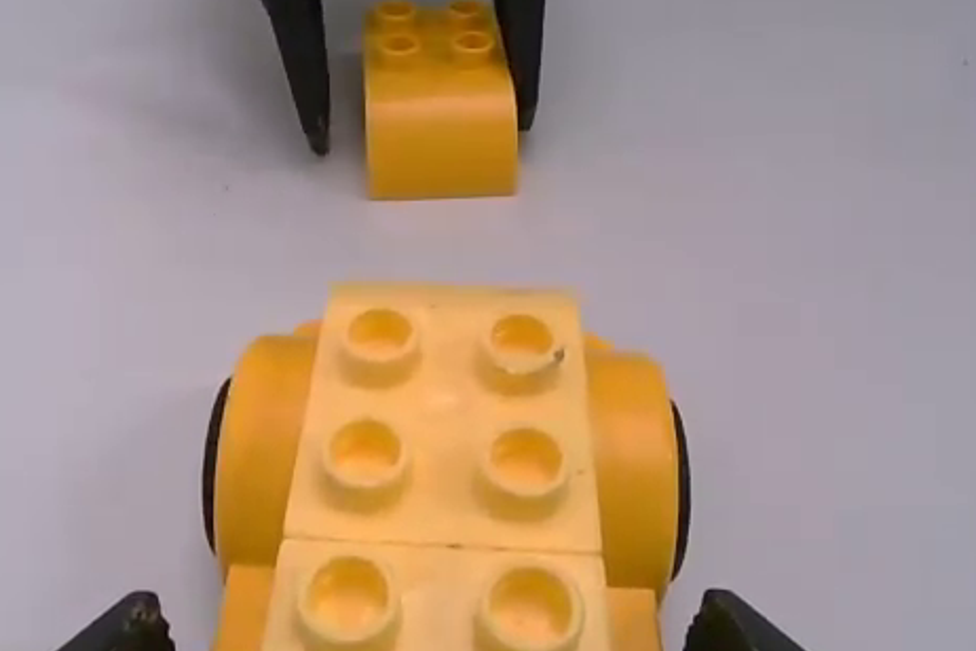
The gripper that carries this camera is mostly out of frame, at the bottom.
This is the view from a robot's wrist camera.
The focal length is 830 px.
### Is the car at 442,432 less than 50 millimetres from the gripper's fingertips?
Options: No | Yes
Yes

